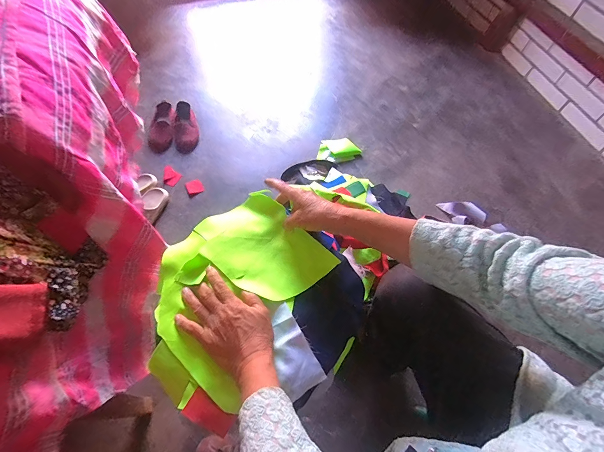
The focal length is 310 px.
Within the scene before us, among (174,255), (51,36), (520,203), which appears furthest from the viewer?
(520,203)

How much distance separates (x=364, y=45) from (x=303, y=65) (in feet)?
1.383

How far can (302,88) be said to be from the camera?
148.3cm

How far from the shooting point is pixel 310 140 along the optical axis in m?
1.325

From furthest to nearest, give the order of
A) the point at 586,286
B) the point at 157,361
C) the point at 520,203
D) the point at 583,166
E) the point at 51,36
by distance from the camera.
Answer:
the point at 583,166 > the point at 520,203 > the point at 51,36 > the point at 157,361 > the point at 586,286

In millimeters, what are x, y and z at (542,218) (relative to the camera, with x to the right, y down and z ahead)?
(865, -27, 1113)

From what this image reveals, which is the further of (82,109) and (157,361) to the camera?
(82,109)

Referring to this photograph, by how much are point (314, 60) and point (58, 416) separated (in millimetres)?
1741

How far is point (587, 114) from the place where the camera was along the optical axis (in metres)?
1.365

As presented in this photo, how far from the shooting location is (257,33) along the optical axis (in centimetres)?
203.0

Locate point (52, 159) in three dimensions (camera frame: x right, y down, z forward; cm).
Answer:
(-40.1, -10.6, 49.7)

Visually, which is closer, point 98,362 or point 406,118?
point 98,362

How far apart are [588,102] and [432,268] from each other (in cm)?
154.6

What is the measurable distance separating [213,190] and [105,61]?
501 mm

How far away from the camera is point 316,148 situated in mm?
1298

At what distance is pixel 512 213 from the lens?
111.3 cm

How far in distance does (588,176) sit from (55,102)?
1.728 metres

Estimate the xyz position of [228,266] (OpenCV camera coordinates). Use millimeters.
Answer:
(-117, 65, 492)

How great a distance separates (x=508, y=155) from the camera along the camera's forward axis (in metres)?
1.303

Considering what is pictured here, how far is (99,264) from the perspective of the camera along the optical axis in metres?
0.604

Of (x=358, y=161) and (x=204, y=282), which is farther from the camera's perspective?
(x=358, y=161)

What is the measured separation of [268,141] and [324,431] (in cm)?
102.6

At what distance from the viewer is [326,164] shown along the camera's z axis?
118.7 centimetres
